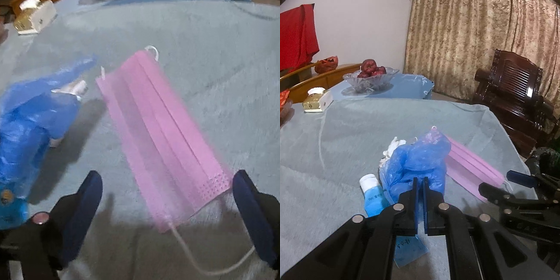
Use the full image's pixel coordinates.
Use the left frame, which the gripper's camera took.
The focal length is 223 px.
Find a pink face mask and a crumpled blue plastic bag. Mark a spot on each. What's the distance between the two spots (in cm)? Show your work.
Pink face mask: at (164, 131), depth ≈ 18.6 cm
Crumpled blue plastic bag: at (30, 128), depth ≈ 12.7 cm
Offset in the image plane ≈ 8.8 cm
Depth offset = 18.6 − 12.7 = 5.9 cm
Distance = √(offset in the image plane² + depth offset²) = √(8.8² + 5.9²) = 10.6 cm
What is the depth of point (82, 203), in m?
0.086
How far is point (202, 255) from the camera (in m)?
0.119
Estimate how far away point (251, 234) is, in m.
0.083
